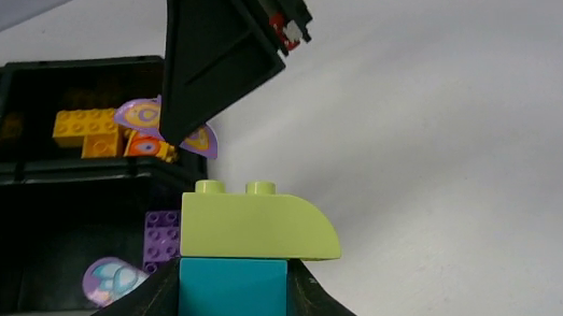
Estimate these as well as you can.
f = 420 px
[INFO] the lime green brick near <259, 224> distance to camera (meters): 0.12
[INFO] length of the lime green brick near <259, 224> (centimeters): 4
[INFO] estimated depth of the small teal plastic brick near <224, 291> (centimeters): 12
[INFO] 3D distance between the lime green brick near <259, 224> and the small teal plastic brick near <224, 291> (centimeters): 2
